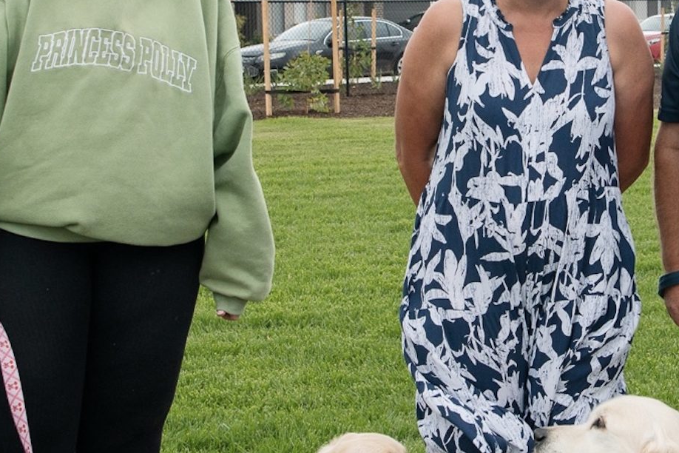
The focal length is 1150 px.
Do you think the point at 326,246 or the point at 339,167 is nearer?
the point at 326,246

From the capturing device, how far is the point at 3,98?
112 inches

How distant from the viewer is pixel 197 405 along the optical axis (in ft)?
17.9

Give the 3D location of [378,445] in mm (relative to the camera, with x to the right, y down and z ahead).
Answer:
(116, 649, 3429)

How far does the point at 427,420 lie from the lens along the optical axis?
10.8 ft

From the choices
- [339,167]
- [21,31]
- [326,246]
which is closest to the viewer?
[21,31]

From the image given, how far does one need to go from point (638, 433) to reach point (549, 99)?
3.08ft

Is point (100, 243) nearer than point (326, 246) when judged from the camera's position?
Yes

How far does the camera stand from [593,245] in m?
3.24

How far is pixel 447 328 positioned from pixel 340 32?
64.9 feet

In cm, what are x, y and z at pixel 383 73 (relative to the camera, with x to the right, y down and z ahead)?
(98, -339, 2555)

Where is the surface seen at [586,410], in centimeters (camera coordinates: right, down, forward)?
(71, 53, 328)

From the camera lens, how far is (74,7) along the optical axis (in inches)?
113

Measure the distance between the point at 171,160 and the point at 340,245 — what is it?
231 inches

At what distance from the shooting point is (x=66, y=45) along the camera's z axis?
284 centimetres

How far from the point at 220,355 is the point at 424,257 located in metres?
3.13

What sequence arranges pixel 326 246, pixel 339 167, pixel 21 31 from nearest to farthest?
pixel 21 31 → pixel 326 246 → pixel 339 167

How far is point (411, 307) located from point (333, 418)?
197 cm

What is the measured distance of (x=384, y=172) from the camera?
1241 centimetres

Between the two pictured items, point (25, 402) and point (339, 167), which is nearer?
point (25, 402)

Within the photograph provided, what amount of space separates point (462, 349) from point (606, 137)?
73 cm

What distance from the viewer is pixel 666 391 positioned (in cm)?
540

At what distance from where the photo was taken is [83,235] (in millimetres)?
2861
